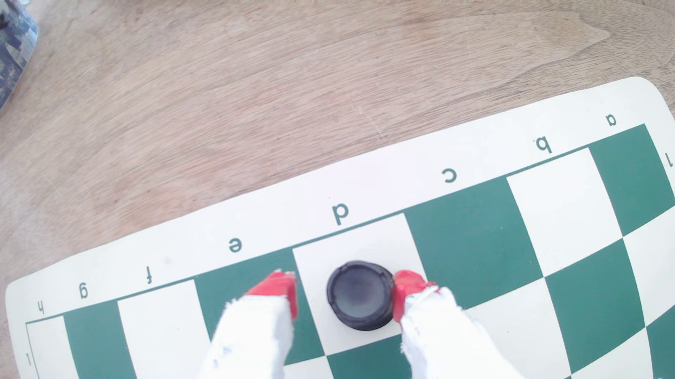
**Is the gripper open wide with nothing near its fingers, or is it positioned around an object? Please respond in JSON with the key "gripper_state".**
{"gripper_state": "positioned around an object"}

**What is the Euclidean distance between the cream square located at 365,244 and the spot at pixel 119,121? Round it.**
Roughly 12cm in a straight line.

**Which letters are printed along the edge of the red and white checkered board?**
The board is green and white; letters a to h.

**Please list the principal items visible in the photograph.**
Checkered board, round black object, gripper fingers, wooden surface

